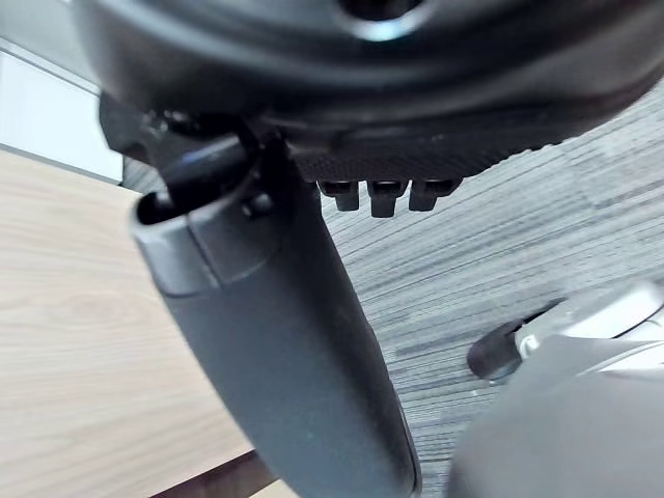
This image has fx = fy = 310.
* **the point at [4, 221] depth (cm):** 35
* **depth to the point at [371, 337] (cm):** 8
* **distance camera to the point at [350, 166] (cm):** 7
